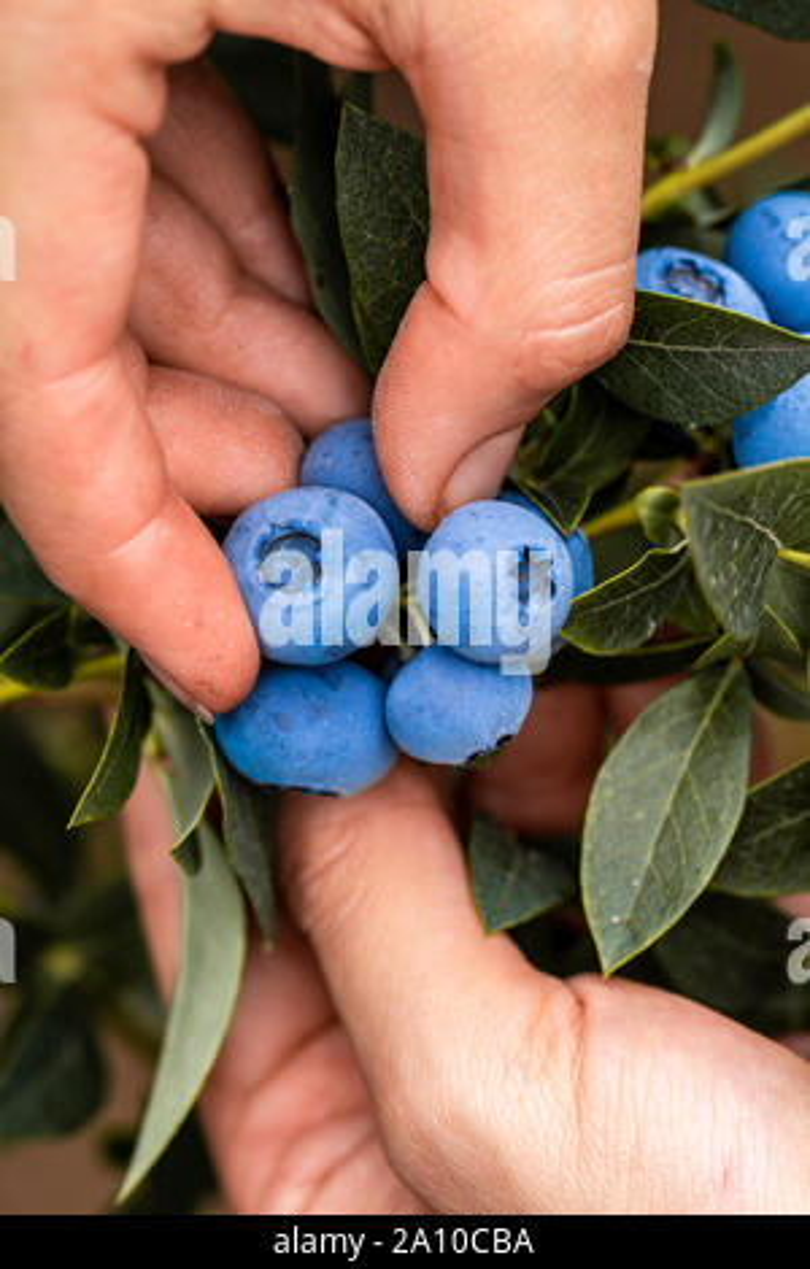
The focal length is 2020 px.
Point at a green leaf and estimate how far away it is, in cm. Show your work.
Location: (195, 1003)
Endpoints: (125, 1200), (220, 843)
Span in the image = √((220 - 125)² + (1200 - 843)²) = 369 px
Real span ≈ 4.1 cm
Depth = focal length × real span / span in the image = 2020 × 4.1 / 369 = 22.4 cm
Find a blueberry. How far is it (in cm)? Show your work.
Location: (311, 730)
Endpoints: (214, 733), (384, 727)
Span in the image = √((384 - 214)² + (733 - 727)²) = 170 px
Real span ≈ 1.7 cm
Depth = focal length × real span / span in the image = 2020 × 1.7 / 170 = 20.2 cm
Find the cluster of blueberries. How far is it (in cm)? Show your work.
Location: (330, 665)
Endpoints: (233, 765), (519, 495)
Span in the image = √((519 - 233)² + (765 - 495)²) = 393 px
Real span ≈ 3.8 cm
Depth = focal length × real span / span in the image = 2020 × 3.8 / 393 = 19.5 cm
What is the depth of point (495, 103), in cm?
17.4
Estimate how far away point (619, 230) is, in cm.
18.2
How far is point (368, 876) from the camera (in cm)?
23.2
